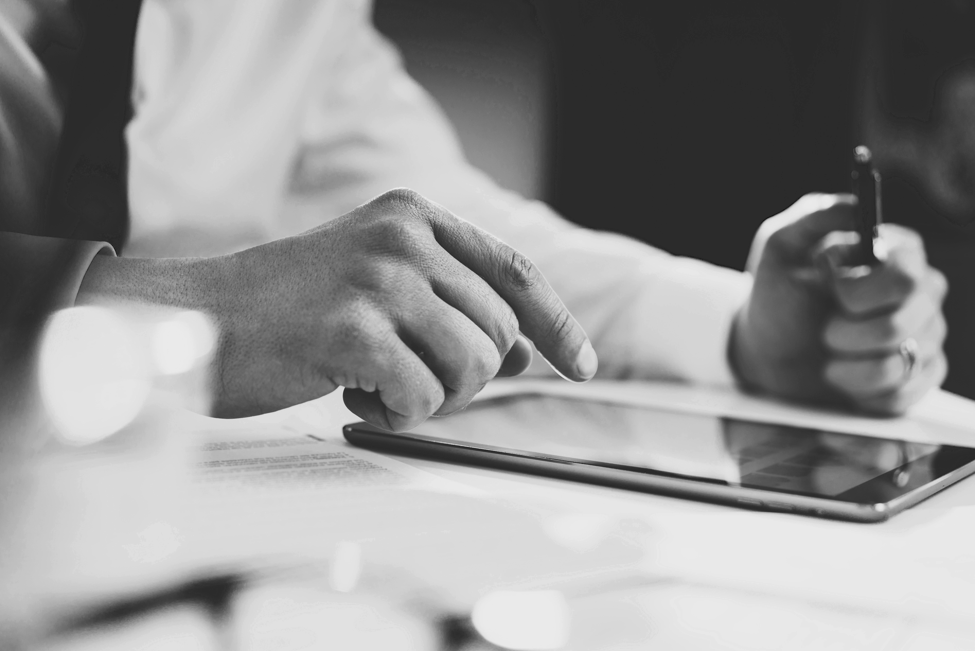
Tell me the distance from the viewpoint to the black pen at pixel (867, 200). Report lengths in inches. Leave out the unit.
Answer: 19.4
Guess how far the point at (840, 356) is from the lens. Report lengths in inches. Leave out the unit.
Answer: 20.5
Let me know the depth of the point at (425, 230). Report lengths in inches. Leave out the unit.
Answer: 14.1
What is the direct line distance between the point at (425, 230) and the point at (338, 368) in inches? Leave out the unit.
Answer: 2.2
